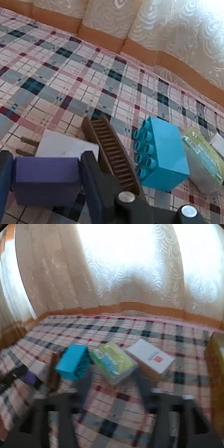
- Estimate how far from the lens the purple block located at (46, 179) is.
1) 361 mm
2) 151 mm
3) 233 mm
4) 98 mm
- 4)
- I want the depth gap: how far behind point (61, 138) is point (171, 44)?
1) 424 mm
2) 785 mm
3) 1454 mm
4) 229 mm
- 4)
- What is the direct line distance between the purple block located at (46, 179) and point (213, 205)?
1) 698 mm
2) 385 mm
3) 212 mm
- 3)
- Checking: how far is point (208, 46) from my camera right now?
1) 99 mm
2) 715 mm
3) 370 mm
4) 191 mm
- 3)
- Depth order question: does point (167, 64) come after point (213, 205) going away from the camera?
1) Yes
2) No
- 1)
